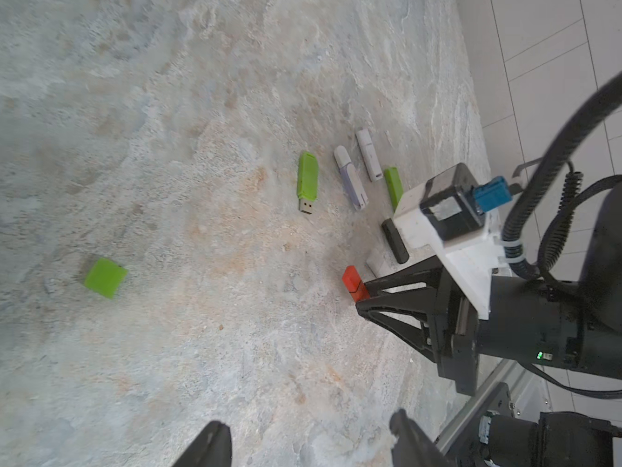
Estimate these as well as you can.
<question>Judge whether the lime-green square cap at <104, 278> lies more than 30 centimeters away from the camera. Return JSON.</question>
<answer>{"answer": false}</answer>
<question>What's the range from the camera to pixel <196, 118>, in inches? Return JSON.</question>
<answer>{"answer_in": 9.3}</answer>
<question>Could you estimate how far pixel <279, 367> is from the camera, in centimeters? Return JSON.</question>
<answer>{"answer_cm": 24.6}</answer>
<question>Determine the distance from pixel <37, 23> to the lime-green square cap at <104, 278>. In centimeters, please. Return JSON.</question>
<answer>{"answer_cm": 14.0}</answer>
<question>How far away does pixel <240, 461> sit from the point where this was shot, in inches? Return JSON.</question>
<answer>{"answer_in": 8.4}</answer>
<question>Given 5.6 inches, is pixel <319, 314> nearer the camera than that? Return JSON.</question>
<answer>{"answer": false}</answer>
